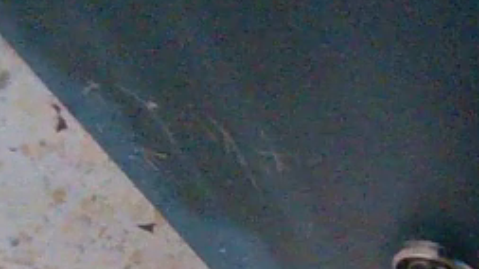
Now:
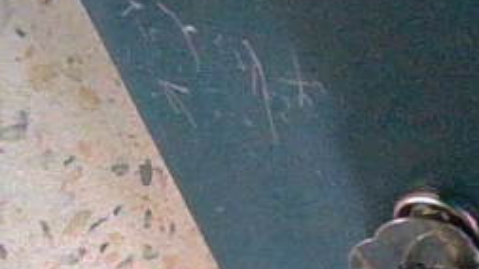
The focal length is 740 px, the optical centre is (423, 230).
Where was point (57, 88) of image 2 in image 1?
out of view
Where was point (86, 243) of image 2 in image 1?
out of view
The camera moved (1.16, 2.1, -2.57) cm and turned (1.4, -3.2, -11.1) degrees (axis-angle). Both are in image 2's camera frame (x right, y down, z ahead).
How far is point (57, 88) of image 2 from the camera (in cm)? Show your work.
Match in image 1: out of view, so can't triangulate
Depth by eye: about 10.9 cm
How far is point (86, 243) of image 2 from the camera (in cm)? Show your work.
Match in image 1: out of view, so can't triangulate
Depth by eye: about 12.5 cm
